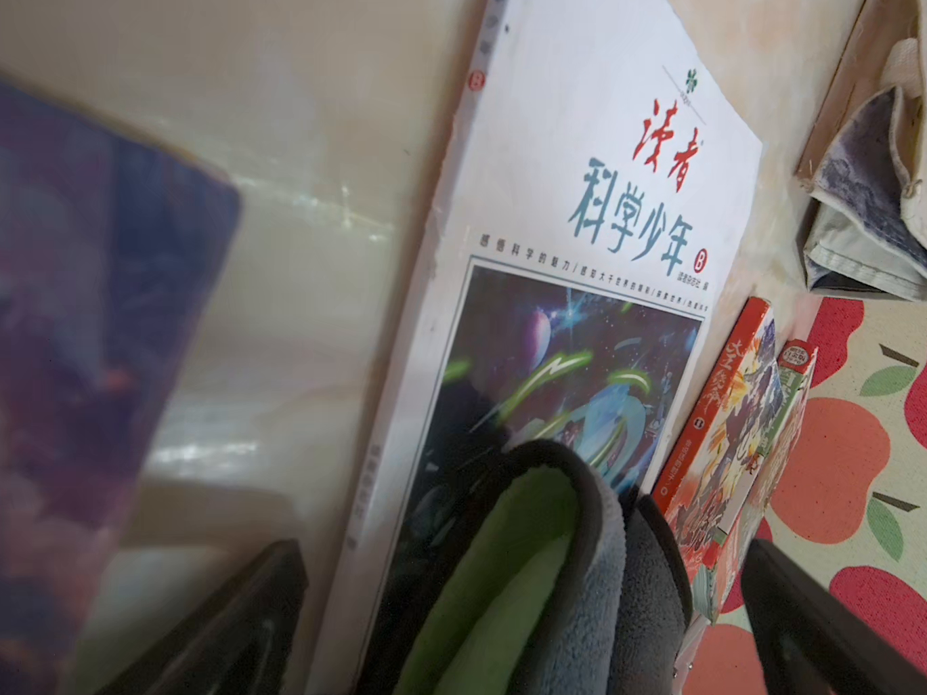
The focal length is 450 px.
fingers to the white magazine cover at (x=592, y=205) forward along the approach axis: 3.1 in.
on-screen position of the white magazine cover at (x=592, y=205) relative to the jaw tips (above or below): Above.
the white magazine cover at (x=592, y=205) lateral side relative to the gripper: Right.
